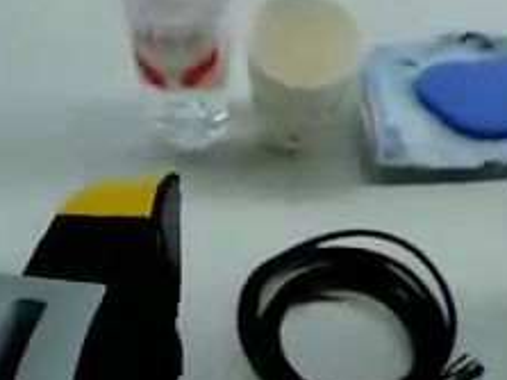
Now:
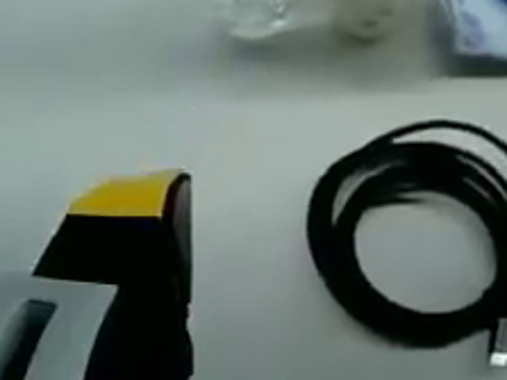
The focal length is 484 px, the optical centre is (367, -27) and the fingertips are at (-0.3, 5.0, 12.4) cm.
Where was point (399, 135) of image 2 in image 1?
[320, 241]
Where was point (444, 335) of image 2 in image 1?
out of view
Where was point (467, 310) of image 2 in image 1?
out of view
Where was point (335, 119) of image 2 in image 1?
[262, 224]
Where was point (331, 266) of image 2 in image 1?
[258, 353]
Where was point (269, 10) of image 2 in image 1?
[204, 121]
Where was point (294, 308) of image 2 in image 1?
out of view
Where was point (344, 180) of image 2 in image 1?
[270, 279]
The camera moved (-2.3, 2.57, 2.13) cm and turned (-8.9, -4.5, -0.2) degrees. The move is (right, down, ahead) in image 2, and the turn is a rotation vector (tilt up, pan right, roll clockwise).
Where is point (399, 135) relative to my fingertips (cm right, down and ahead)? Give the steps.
Same point in image 1: (320, 241)
Lens distortion: too large to triangulate
Depth ≈ 22.2 cm
Right of the camera ≈ 1.5 cm
Down from the camera ≈ 7.7 cm
From the fingertips = (right, down, depth) - fingertips = (1.5, 7.7, 22.2) - (-0.3, 5.0, 12.4) = (1.8, 2.7, 9.8) cm
Between the fingers? no
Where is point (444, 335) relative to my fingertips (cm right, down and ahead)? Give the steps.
Same point in image 1: out of view, so can't triangulate
Depth ≈ 16.7 cm
Right of the camera ≈ 3.4 cm
Down from the camera ≈ 15.9 cm
From the fingertips = (right, down, depth) - fingertips = (3.4, 15.9, 16.7) - (-0.3, 5.0, 12.4) = (3.7, 10.9, 4.3) cm
Between the fingers? no
